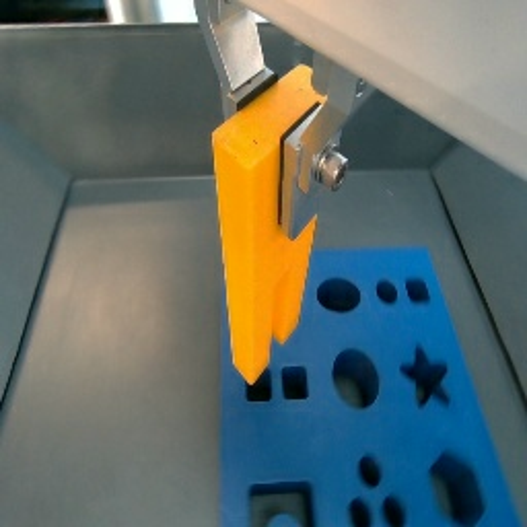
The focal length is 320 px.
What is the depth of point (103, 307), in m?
0.374
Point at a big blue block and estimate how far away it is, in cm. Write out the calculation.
Location: (369, 414)
Edges: (223, 388), (472, 388)
Size in the image = 472 - 223 = 249 px
Real size ≈ 22.6 cm
Distance = focal length × real size / size in the image = 320 × 22.6 / 249 = 29.0 cm
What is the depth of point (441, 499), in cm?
28.8
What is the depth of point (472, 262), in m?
0.402
